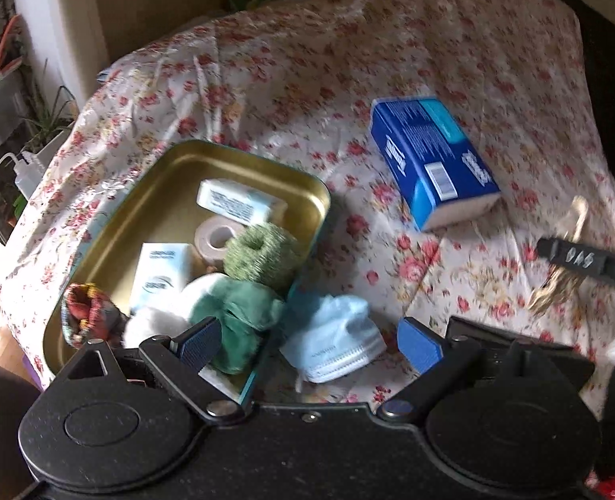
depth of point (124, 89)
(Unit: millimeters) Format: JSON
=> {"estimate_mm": 303}
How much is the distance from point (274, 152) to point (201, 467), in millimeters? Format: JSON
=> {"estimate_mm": 340}
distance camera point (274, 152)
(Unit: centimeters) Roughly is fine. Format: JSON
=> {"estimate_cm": 34}
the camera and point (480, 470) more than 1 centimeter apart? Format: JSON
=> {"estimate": true}
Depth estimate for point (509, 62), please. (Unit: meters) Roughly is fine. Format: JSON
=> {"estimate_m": 0.49}
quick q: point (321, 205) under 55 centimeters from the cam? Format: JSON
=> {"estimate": true}
